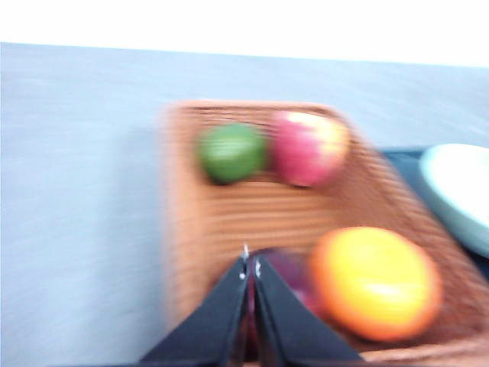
Dragging both straight at the camera, does the red apple reach it after the orange fruit at (374, 284)?
Answer:
yes
Should I advise someone starting from the green fruit at (230, 151) to search to the right in the image for the red apple?
Answer:
yes
Would pulling the orange fruit at (374, 284) toward the green fruit at (230, 151) mean dragging it to the right in the image?
Answer:
no
